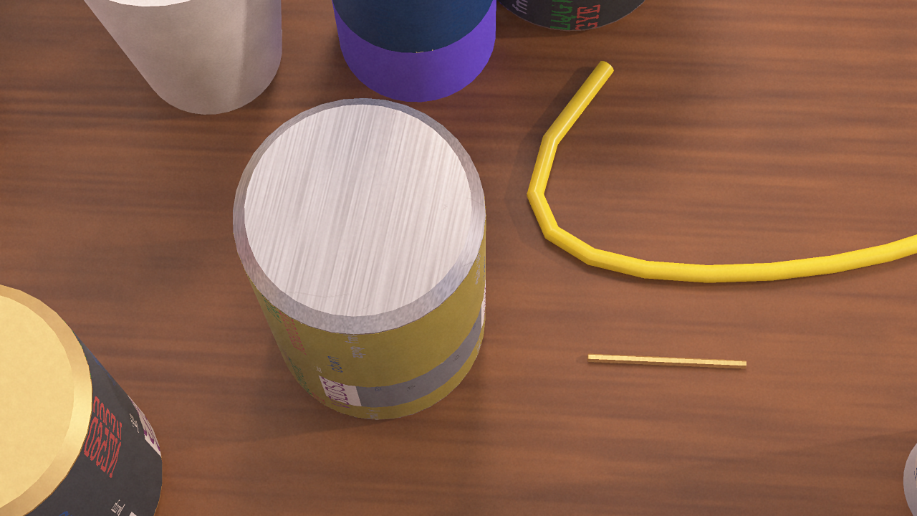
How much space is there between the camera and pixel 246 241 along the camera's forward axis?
0.444m

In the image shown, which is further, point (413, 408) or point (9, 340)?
point (413, 408)

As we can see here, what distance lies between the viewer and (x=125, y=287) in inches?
21.86

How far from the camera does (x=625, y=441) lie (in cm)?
53.4

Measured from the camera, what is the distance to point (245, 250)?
1.456 feet

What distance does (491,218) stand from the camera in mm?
562

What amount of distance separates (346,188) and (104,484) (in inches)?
4.52

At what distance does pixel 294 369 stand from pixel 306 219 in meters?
0.086

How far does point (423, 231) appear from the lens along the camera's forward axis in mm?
443

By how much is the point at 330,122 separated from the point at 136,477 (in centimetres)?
13.2

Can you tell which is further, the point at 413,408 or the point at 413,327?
the point at 413,408

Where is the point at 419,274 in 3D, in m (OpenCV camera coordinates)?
(-0.011, 0.005, 0.439)

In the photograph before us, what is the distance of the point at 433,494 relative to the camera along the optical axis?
1.733 ft

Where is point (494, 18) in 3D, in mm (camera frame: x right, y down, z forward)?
(13, -88, 568)

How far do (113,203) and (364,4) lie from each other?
0.126m

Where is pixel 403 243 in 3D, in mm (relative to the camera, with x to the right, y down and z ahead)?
(-16, -4, 442)

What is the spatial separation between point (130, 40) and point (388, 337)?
0.148 meters

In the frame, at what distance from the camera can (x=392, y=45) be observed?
1.763 ft

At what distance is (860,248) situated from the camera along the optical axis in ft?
1.825

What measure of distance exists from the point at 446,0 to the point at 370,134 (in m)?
0.079

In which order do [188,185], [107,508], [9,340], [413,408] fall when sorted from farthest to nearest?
[188,185] → [413,408] → [107,508] → [9,340]

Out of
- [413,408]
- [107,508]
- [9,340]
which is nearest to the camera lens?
[9,340]
